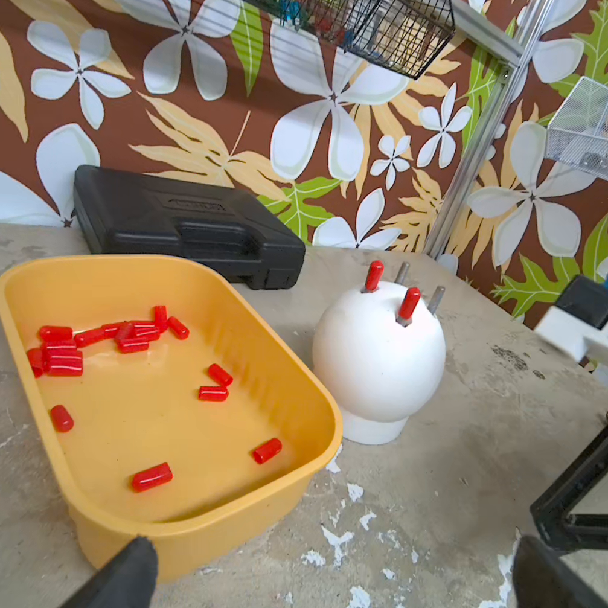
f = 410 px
Q: Would moving the gripper 240mm in its pointing direction leave it still before the black case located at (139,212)? Reply YES or NO.
A: YES
Q: What's the remaining forward stroke to the yellow tray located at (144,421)? (in millimetres) Digits only.
A: 173
Q: Is the yellow tray positioned to the left or right of the gripper in this frame?
A: left
Q: sideways offset the black case vs gripper
(in millimetres) Digits only. Count right as positive.
A: -210
